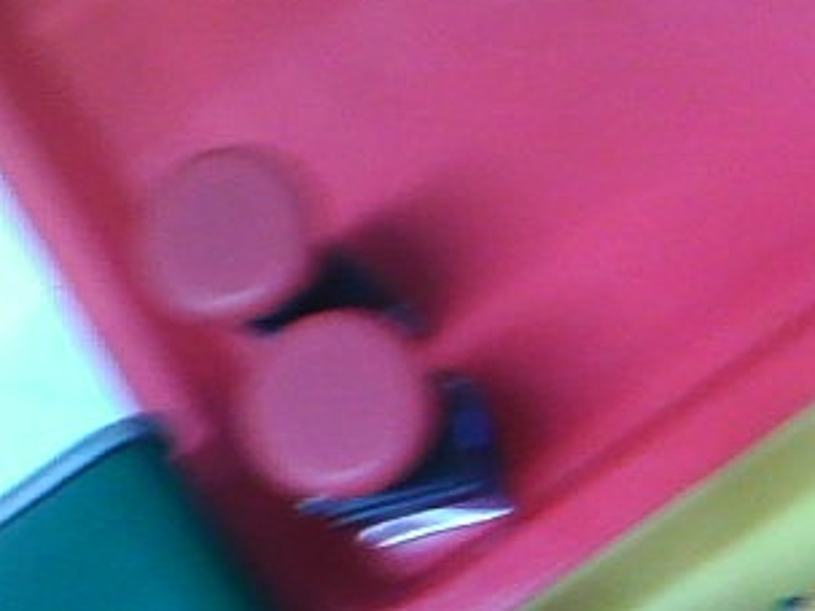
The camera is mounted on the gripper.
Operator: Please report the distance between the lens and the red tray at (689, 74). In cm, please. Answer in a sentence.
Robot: The distance from the camera to the red tray at (689, 74) is 34.2 centimetres.
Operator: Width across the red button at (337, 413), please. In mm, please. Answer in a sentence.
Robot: The real width of the red button at (337, 413) is roughly 39 millimetres.
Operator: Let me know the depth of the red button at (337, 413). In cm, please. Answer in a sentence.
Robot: The distance between the lens and the red button at (337, 413) is 25.3 centimetres.
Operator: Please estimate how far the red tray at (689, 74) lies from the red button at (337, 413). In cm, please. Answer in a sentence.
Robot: The real-world distance between the red tray at (689, 74) and the red button at (337, 413) is approximately 14.7 centimetres.
